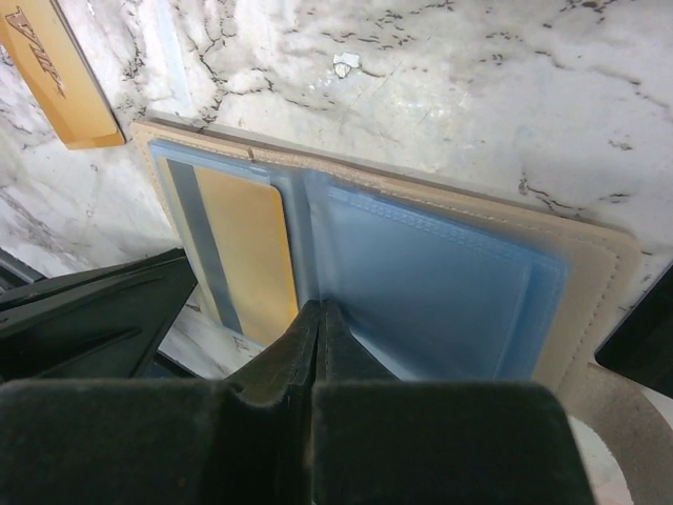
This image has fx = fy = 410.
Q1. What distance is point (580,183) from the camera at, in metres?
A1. 0.085 m

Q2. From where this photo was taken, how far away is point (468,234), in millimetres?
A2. 100 mm

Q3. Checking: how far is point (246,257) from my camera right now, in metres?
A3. 0.152 m

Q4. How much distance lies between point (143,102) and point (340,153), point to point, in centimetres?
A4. 8.3 cm

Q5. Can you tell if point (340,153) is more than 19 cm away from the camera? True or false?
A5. False

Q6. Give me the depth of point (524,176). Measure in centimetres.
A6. 9.0 cm

